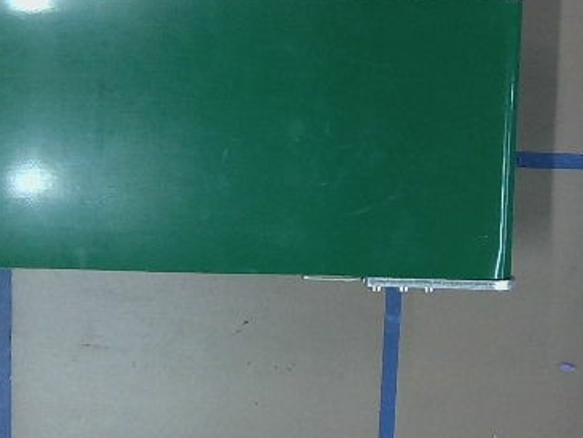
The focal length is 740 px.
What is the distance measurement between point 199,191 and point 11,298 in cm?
16.9

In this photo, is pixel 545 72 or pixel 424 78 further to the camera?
pixel 545 72

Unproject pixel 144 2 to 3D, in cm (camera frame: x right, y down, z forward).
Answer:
(-7.6, -11.2, 38.7)

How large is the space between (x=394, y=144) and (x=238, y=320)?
0.165 metres

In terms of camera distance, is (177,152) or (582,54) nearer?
(177,152)

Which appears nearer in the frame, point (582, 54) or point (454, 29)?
point (454, 29)

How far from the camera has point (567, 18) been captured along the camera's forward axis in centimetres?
43.2

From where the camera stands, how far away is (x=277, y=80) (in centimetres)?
38.7

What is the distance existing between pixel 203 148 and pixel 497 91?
158mm

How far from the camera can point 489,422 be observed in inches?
18.60

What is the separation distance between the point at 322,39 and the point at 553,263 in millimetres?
207

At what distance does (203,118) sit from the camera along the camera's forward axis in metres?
0.394

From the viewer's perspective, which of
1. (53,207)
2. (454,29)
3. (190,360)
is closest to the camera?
(454,29)

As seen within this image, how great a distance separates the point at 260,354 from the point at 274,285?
0.046 meters

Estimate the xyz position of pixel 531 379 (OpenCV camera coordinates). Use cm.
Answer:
(15.4, 10.4, 46.6)

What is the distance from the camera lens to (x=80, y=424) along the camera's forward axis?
49.9cm

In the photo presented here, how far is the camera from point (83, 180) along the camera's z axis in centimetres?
40.5

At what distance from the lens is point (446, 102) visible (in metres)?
0.379

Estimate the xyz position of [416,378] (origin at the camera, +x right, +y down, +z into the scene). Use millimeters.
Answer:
(80, 102, 473)

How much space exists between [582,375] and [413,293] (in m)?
0.122

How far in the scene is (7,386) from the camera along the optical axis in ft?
1.640

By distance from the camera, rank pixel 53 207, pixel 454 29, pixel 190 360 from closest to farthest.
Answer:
pixel 454 29
pixel 53 207
pixel 190 360

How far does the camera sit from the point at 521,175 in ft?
1.471
